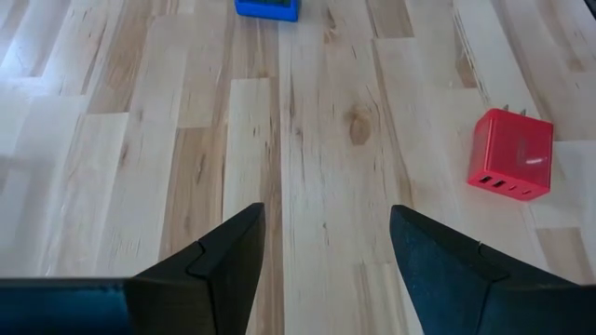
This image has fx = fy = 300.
Q: Check: the charger at 511,154 nearer than 5 in to camera? Return a boolean.
A: False
Q: Check: the spot at 469,240 nearer than 7 in to camera? Return a boolean.
A: True
Q: Check: the spot at 331,274 nearer than 10 in to camera? Return a boolean.
A: True
Q: Check: the spot at 25,227 nearer than 5 in to camera? Return a boolean.
A: False
Q: Check: the spot at 455,205 nearer than 6 in to camera? Return a boolean.
A: False
Q: Check: the spot at 222,294 nearer than 6 in to camera? Return a boolean.
A: True
